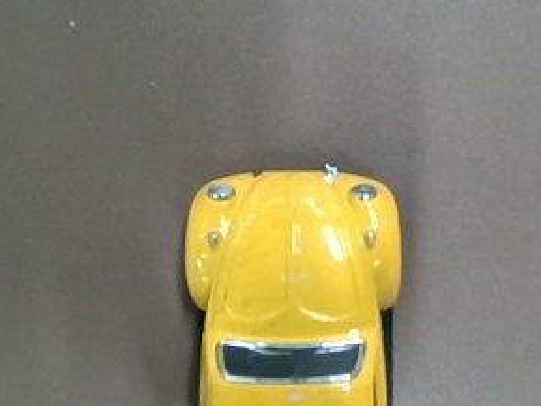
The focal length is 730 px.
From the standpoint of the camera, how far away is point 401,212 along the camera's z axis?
0.569 feet

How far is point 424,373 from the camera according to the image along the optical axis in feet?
0.576

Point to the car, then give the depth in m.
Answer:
[291, 397], 0.141 m

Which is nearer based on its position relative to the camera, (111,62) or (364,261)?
(364,261)

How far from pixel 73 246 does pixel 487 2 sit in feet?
0.375

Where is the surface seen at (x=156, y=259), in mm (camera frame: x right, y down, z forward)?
(-27, 13, 175)

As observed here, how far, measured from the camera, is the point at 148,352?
0.177m

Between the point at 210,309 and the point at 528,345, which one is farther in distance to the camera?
the point at 528,345

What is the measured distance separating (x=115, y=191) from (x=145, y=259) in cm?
1.7

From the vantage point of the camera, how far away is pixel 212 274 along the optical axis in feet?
0.509

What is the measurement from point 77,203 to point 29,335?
0.110 feet

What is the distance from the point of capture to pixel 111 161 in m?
0.174

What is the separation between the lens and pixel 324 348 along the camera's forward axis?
14.1cm

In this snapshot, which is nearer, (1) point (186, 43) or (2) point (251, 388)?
(2) point (251, 388)

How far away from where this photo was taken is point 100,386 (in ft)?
0.583

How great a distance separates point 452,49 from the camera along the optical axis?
0.171m

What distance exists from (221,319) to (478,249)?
0.067 meters

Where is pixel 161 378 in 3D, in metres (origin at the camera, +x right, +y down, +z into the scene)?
(-0.026, 0.042, 0.177)
